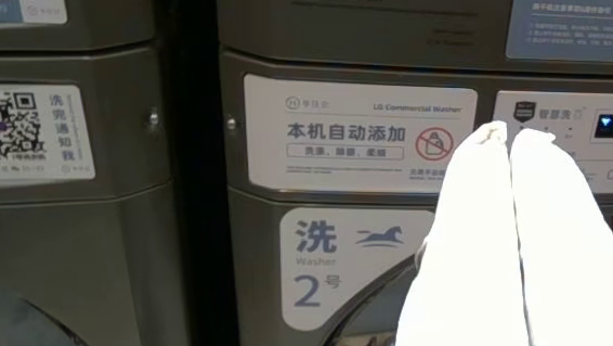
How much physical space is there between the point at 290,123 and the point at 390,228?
0.462 feet

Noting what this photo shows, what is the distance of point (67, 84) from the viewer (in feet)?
1.962

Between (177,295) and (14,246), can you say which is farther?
(177,295)

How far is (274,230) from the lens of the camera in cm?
67.0

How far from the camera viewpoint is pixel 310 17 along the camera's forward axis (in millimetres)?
556

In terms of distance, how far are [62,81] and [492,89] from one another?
34.1cm

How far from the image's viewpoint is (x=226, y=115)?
63.2 centimetres

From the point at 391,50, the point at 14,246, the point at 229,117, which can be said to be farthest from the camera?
the point at 14,246

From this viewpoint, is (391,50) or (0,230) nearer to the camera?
(391,50)

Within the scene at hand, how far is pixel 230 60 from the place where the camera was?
599 millimetres

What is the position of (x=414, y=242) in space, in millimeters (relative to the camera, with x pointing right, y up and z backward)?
(103, -66, -667)

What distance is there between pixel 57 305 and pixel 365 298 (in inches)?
11.48

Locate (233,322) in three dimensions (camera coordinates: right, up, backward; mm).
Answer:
(-82, -175, -851)

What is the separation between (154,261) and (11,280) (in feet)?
0.403

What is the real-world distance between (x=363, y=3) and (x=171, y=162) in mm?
239

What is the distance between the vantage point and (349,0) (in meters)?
0.547

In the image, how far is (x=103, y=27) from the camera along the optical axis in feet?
1.903

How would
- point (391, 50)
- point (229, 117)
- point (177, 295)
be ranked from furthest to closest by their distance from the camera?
point (177, 295)
point (229, 117)
point (391, 50)

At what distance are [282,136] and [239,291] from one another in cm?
19.6

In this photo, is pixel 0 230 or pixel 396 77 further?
pixel 0 230

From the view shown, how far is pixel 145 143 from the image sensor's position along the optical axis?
25.49 inches

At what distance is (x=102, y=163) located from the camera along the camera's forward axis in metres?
0.640

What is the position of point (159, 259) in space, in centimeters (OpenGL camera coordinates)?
(-13.8, -8.4, -71.9)
